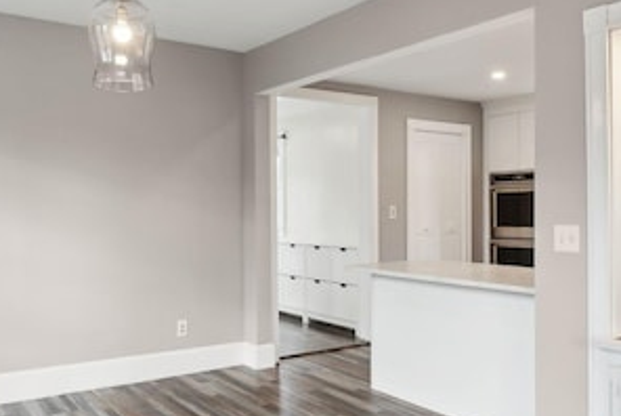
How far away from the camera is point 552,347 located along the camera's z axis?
2853 millimetres

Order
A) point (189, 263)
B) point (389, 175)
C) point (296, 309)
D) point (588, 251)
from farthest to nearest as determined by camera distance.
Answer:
point (296, 309), point (389, 175), point (189, 263), point (588, 251)

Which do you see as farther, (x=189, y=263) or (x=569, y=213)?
(x=189, y=263)

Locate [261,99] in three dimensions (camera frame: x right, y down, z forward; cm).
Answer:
(-40, -88, 520)

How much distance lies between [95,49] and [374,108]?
4.13m

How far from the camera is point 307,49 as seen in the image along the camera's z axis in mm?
4512

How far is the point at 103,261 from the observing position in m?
4.60

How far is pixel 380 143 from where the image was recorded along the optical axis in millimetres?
6435

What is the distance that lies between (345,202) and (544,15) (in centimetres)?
408

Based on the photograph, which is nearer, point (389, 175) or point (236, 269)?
point (236, 269)

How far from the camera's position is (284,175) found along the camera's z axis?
7.95 meters

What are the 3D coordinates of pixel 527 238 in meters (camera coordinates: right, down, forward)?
(2.31, 0.33, 6.72)

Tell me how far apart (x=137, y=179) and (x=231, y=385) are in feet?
5.52

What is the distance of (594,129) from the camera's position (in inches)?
105

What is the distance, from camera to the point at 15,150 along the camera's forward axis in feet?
14.0

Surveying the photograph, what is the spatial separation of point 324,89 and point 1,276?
10.5 ft

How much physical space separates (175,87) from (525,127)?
12.5 ft

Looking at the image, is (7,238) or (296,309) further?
(296,309)

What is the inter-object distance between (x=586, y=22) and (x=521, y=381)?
189 centimetres

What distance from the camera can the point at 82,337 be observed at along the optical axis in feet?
14.8

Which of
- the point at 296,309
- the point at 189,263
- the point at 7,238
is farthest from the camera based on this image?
the point at 296,309

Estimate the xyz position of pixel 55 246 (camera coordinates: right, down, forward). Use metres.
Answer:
(-1.77, 0.27, 4.41)

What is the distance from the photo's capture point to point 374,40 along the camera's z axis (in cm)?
389
